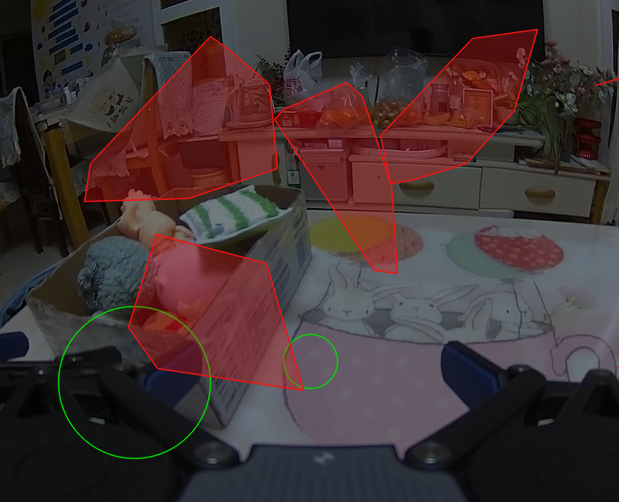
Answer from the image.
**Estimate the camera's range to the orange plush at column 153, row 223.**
Estimated at 398 mm.

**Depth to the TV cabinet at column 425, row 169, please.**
1318 mm or so.

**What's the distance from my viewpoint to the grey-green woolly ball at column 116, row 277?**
Close to 301 mm.

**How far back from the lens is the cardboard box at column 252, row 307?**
306 mm.

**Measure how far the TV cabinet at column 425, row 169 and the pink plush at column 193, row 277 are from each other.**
Estimated: 1188 mm.

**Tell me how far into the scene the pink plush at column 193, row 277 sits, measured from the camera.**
It's about 314 mm away.

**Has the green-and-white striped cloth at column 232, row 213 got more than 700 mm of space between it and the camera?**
no

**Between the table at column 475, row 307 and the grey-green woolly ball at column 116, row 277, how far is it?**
Looks like 359 mm.

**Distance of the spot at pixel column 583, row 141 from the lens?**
I'd say 1220 mm.

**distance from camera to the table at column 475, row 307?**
Estimated at 363 mm.

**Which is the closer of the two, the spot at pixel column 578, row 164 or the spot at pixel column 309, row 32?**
The spot at pixel column 578, row 164 is the nearer one.

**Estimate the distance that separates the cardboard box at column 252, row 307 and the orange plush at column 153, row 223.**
Around 179 mm, point to point.

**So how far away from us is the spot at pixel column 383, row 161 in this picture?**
I'd estimate 1355 mm.

